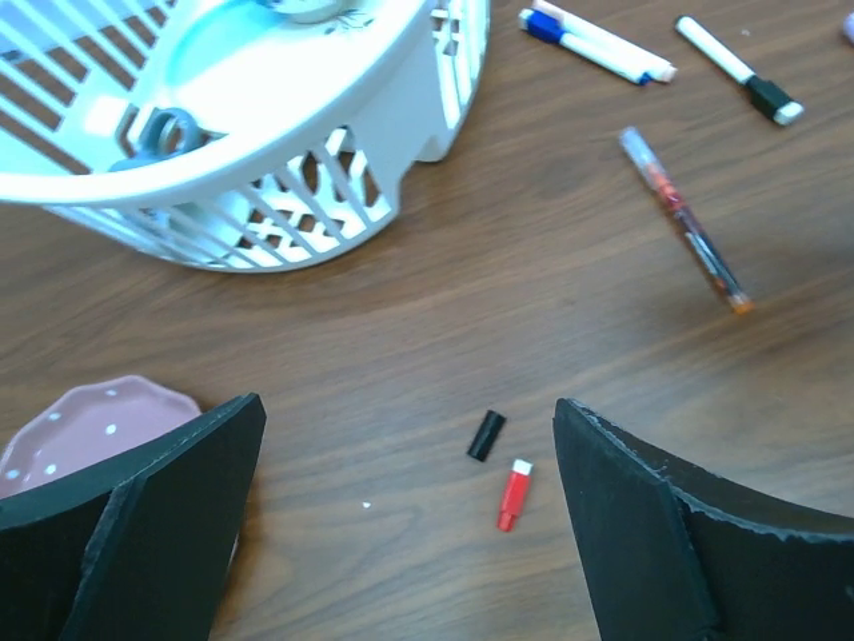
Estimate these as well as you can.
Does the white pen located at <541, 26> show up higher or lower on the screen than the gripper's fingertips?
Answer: higher
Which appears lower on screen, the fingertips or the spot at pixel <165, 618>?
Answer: the spot at pixel <165, 618>
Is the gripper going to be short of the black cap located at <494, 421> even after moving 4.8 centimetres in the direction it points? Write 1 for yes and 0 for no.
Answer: 1
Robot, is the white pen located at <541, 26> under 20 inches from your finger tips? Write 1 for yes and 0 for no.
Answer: 1
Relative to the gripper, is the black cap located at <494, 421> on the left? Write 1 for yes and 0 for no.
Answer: 0
